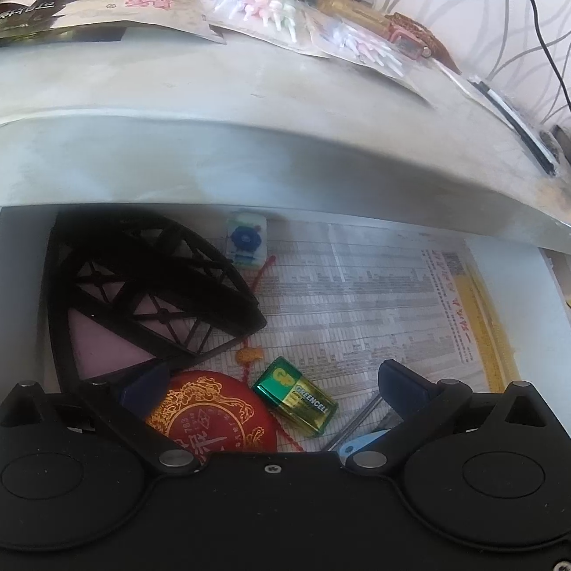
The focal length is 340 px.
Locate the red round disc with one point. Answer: 213,417
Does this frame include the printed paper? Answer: yes
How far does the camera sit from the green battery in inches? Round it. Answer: 6 in
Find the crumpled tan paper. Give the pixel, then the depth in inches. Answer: not in view
